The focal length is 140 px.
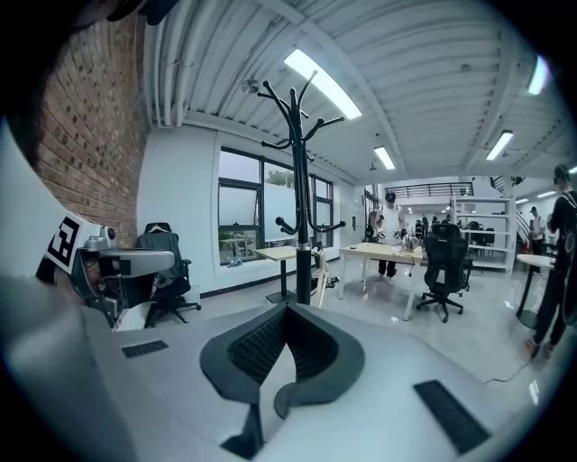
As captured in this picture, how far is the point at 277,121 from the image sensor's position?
1.949m

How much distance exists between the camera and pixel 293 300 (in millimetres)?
1799

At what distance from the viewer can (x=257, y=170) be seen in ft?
8.465

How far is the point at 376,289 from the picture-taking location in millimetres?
1938

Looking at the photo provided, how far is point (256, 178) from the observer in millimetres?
2573

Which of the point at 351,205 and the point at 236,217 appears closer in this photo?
the point at 236,217

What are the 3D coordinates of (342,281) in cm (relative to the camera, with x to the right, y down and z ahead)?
(75.7, 68.6, 179.9)

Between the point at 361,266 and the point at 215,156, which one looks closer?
the point at 215,156

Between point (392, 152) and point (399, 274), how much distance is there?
2.877 m

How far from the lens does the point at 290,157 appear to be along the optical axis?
286.6cm

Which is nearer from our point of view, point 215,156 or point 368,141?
point 215,156

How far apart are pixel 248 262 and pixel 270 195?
4.789 ft

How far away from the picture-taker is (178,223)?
159.3 cm

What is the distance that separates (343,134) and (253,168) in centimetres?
194.3

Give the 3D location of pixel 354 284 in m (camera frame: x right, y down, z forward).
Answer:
(1.182, 0.916, 2.219)

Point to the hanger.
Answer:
[320,273]

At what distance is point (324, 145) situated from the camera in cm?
271.6

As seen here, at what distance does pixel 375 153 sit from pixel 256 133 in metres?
2.867
